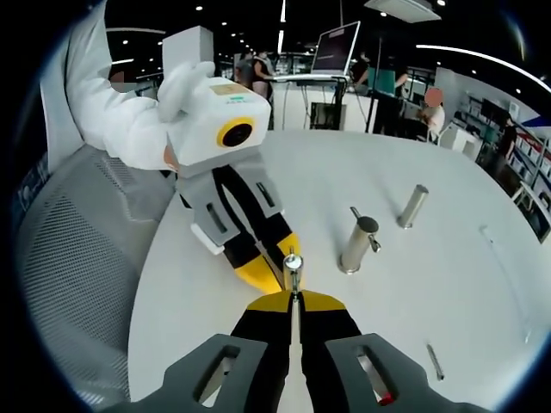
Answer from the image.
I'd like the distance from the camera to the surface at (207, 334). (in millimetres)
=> The surface at (207, 334) sits about 124 millimetres away.
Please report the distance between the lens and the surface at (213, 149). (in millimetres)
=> Looks like 113 millimetres.
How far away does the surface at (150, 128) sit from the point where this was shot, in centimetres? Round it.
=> Depth: 13 centimetres.
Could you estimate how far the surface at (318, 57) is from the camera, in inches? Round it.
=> Approximately 24 inches.
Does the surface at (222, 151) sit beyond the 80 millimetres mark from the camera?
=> yes
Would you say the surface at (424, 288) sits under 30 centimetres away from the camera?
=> yes
